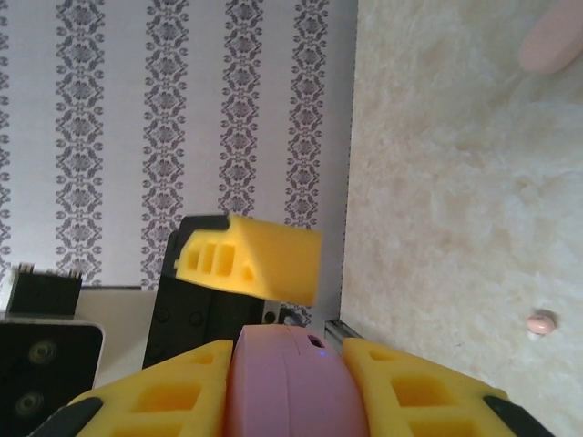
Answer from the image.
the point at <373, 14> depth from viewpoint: 61.1 centimeters
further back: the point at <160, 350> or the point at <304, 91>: the point at <304, 91>
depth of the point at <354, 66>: 67.3 centimeters
